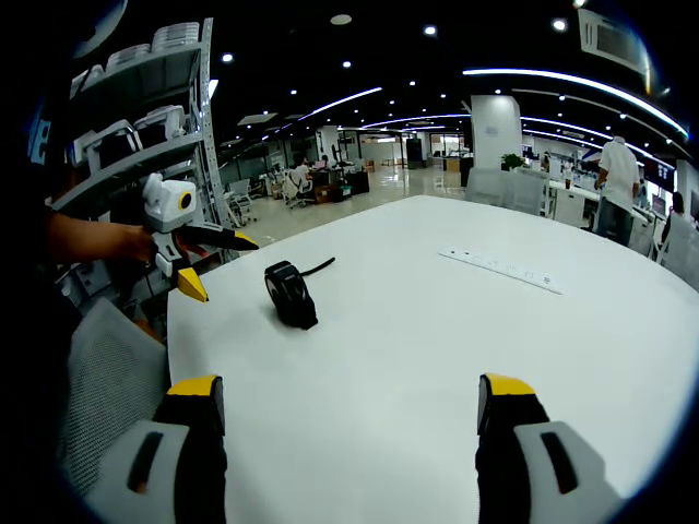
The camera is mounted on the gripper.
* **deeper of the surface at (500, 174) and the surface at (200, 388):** the surface at (500, 174)
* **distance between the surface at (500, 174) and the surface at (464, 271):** 0.917 metres
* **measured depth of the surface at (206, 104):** 0.680 metres
